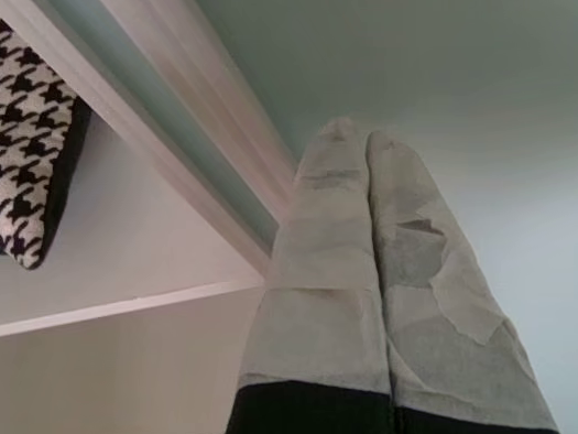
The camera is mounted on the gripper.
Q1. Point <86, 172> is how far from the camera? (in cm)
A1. Looks like 53.2 cm.

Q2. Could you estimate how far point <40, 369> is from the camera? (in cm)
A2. Somewhere near 102.6 cm.

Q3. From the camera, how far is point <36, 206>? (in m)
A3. I'd say 0.417 m.

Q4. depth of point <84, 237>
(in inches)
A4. 20.0 in or so.

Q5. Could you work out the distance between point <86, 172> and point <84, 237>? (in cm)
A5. 5.4 cm

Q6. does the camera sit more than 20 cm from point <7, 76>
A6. Yep.

